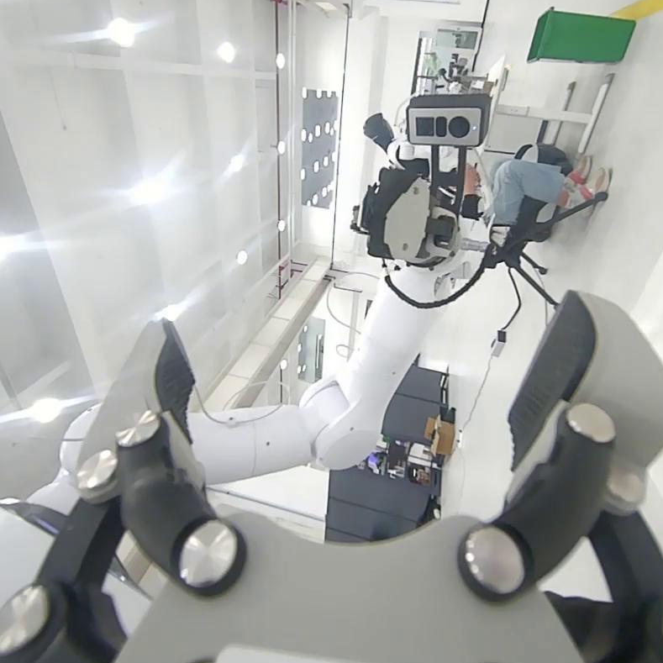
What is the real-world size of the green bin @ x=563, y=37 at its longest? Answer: Maybe 49.0cm.
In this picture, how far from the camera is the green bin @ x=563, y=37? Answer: 205.1cm or so.
